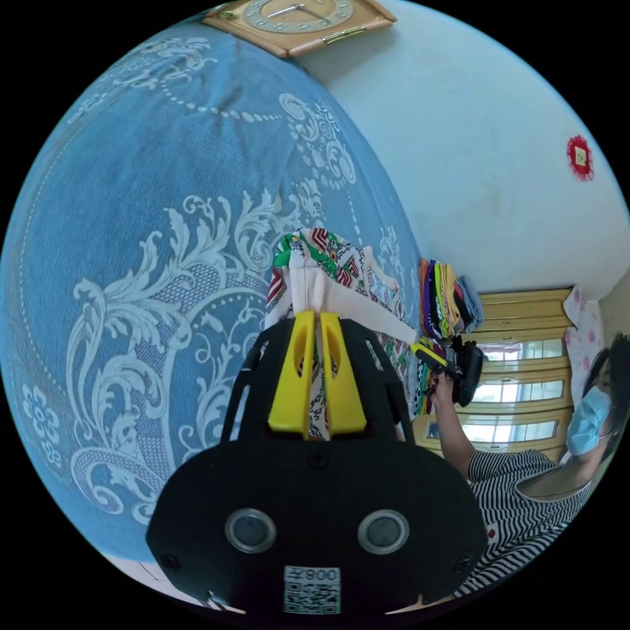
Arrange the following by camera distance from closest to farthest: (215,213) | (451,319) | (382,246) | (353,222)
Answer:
(215,213), (353,222), (382,246), (451,319)

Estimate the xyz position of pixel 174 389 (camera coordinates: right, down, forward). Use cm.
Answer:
(-12.6, 6.1, 12.7)

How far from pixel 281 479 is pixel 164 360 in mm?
146

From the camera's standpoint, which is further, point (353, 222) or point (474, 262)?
point (474, 262)

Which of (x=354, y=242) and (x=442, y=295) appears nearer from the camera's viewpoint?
(x=354, y=242)

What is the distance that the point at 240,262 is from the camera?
0.613ft

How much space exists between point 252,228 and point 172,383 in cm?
18.7

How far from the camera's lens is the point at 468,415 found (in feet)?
5.018

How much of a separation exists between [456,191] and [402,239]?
1.611 ft

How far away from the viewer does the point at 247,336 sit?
192 mm

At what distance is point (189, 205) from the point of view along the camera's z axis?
5.38 inches

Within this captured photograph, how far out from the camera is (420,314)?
1.106 m

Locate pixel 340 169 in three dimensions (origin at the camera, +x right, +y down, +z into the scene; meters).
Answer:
(0.057, -0.381, 0.376)

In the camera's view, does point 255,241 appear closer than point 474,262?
Yes

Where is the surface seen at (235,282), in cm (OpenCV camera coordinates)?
(-8.7, -4.0, 18.2)

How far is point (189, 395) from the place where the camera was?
136mm

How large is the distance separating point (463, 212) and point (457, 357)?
111.9cm

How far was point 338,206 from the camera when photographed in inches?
14.15

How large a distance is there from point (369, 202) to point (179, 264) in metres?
0.571

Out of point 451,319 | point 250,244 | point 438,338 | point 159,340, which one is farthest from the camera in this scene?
point 438,338

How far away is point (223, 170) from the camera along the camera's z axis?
0.159 meters

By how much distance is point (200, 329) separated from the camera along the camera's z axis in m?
0.152

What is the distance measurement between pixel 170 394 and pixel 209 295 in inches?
3.90
